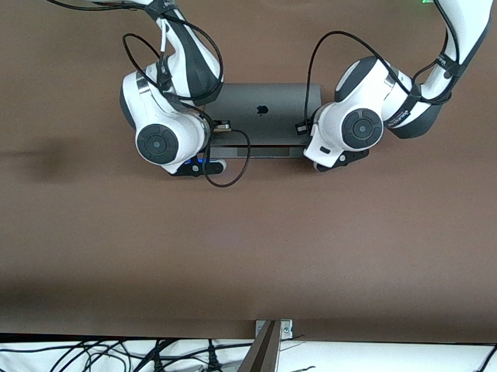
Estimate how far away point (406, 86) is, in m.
0.725
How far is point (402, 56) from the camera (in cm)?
118.7
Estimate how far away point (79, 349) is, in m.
0.951
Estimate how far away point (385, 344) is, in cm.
95.3
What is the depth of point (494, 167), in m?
1.082
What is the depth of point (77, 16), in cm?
123.0
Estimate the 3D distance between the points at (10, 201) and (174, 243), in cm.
43.1
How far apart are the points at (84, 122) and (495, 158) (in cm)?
109.1
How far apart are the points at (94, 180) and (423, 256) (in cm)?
84.6
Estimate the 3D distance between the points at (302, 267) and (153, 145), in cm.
50.9
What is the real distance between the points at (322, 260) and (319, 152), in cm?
32.0
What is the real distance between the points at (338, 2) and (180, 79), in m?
0.718
